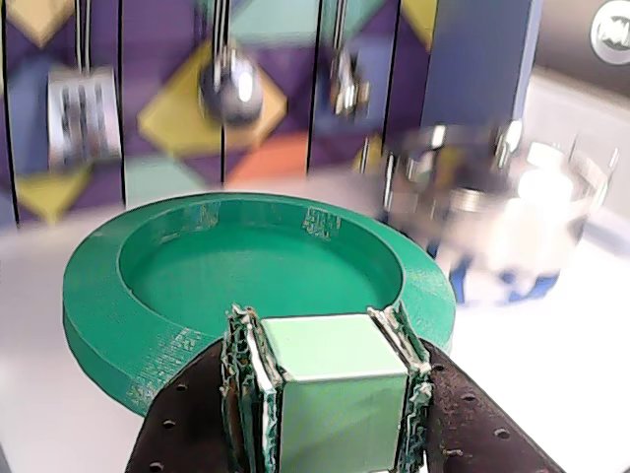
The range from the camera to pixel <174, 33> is 12.7 inches.
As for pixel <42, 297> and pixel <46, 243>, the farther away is pixel <46, 243>.
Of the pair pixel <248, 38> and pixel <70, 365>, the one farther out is pixel <248, 38>.
